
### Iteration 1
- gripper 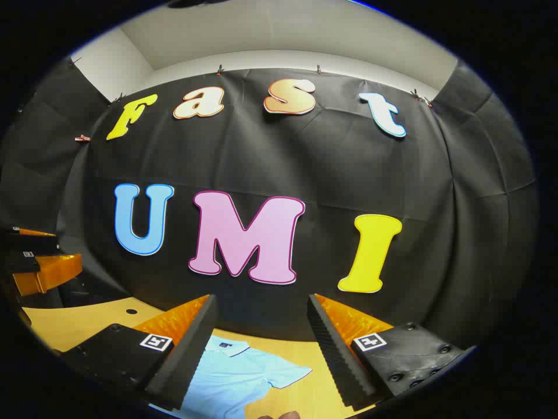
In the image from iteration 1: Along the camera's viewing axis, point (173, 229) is 563 mm out.

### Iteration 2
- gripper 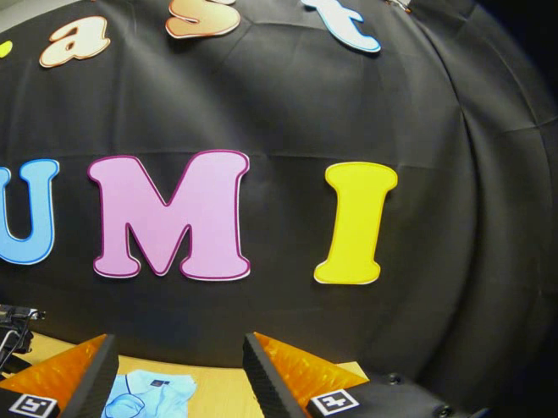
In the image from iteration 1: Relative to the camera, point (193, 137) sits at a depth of 595 mm.

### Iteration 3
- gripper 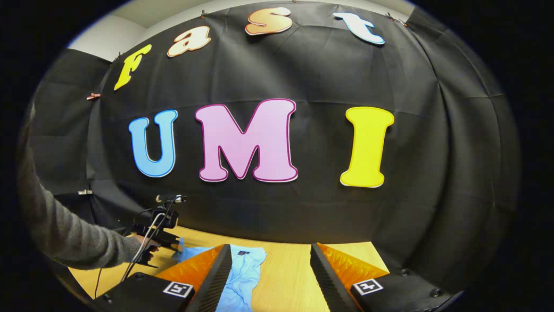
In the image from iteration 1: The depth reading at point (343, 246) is 543 mm.
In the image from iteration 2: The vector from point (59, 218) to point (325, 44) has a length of 827 mm.
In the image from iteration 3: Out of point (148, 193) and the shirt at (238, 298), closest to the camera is the shirt at (238, 298).
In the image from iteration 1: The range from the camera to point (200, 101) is 619 mm.
